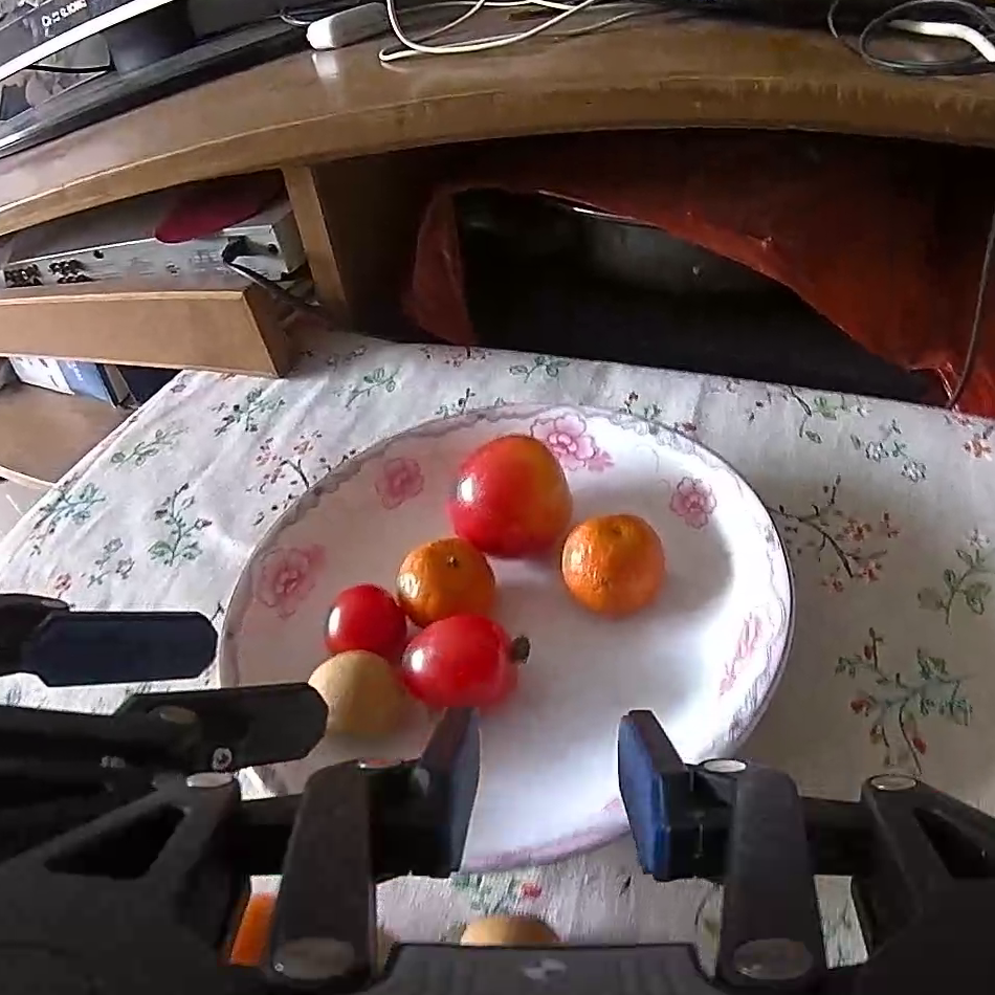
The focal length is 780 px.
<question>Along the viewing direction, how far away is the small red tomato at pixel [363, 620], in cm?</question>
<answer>25</answer>
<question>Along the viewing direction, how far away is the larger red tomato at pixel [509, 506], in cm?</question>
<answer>26</answer>
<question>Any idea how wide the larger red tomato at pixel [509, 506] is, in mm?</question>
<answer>41</answer>
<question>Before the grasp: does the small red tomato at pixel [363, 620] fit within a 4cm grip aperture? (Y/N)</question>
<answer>Y</answer>
